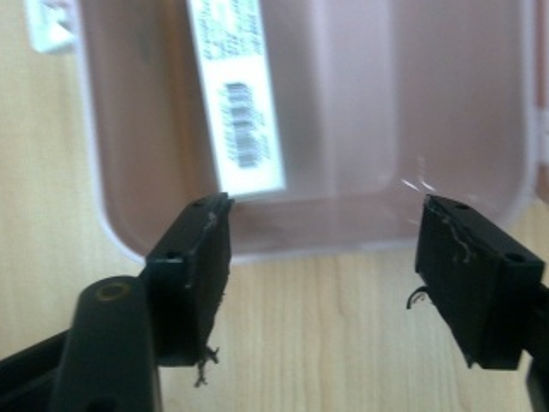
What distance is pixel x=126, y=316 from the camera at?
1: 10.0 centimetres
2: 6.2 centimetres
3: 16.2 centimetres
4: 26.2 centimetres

2

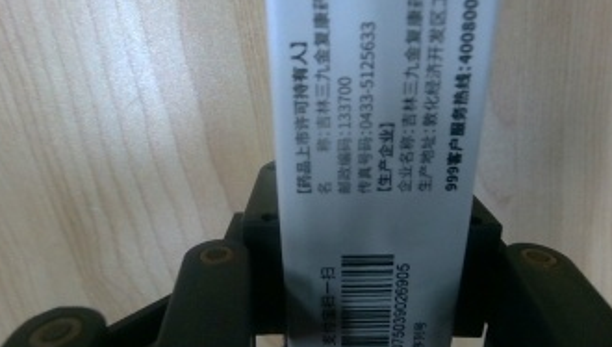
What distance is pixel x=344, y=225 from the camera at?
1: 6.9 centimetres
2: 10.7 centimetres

1

